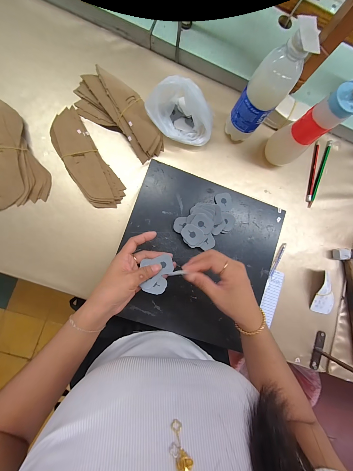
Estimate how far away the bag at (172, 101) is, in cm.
39.2
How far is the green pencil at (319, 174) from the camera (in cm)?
47.2
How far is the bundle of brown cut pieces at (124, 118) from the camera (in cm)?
40.3
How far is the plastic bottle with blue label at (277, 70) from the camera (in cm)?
35.4
